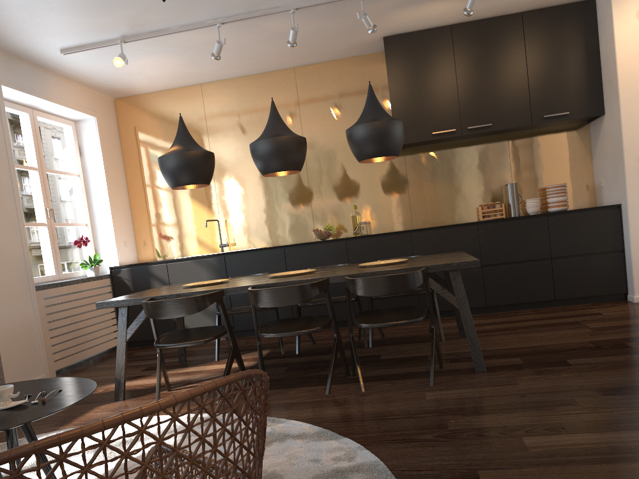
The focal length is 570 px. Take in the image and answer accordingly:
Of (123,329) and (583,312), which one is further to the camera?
(583,312)

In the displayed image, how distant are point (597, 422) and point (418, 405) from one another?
0.85 m

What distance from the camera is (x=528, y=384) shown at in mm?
2993

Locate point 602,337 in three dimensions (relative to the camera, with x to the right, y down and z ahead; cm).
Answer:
(196, 68, 385)

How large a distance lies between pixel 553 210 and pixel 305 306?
2.76 m

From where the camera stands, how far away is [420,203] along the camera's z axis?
6.13m

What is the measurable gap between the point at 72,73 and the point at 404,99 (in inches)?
127

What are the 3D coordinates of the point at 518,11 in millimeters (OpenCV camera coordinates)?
(1869, -2130, 5483)

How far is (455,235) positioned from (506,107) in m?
1.32

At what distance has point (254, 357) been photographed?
15.3 ft

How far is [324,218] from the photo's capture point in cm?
630

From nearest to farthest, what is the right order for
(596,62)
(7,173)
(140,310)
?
(7,173)
(596,62)
(140,310)

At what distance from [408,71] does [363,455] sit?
4.27 metres

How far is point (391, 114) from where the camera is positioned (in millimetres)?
6154

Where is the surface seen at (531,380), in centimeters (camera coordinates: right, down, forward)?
(117, 78, 307)

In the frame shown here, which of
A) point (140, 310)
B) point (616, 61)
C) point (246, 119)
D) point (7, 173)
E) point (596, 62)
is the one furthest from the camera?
point (246, 119)

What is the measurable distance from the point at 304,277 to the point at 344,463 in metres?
1.62

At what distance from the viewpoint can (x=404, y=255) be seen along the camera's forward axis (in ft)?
17.9

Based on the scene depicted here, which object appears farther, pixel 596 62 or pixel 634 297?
pixel 596 62

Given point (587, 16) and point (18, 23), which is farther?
point (587, 16)

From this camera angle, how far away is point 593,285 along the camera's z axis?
520 centimetres

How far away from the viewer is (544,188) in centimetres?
592

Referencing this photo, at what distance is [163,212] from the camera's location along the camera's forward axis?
659cm
